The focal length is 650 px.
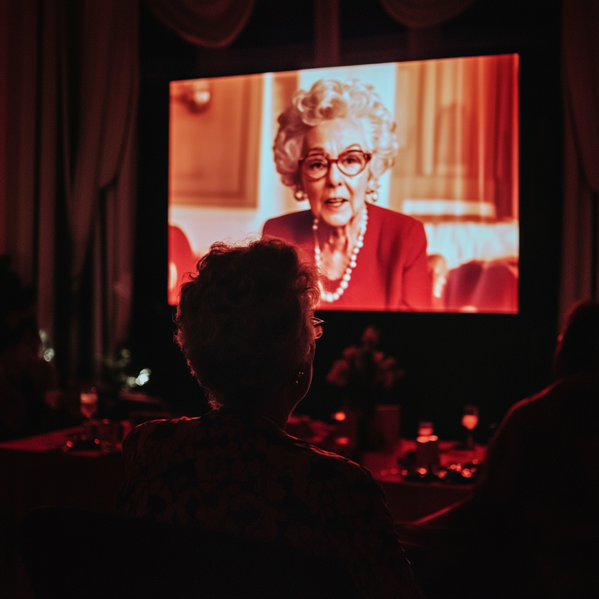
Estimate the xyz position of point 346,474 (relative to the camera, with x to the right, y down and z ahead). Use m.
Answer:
(0.07, 0.28, 1.05)

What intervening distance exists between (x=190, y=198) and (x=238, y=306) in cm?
400

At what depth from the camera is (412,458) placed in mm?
2350

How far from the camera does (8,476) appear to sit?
272 cm

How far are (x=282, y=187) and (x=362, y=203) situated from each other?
2.00ft

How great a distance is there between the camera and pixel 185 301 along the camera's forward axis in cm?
125

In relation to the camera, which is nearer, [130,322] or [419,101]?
[419,101]

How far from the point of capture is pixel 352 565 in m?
1.00

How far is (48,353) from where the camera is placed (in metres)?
5.21

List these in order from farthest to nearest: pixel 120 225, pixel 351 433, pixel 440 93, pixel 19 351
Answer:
pixel 120 225 → pixel 440 93 → pixel 19 351 → pixel 351 433

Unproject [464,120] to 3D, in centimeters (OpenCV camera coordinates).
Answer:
(110, -120, 437)

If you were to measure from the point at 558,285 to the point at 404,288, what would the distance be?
40.3 inches

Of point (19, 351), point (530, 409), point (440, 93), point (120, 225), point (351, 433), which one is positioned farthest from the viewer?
point (120, 225)

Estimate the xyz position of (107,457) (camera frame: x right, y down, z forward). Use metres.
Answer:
(-0.75, 0.62, 2.55)

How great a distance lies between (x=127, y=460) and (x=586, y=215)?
378 centimetres

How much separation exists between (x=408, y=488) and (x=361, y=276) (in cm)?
255

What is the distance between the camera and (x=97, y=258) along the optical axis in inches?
209

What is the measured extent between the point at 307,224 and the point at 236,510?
3.78 metres

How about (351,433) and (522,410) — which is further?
(351,433)

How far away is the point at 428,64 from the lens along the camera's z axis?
4.43m

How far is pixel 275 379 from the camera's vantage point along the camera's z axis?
3.92ft

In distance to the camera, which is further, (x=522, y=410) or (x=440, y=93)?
(x=440, y=93)

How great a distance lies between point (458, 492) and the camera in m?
2.13
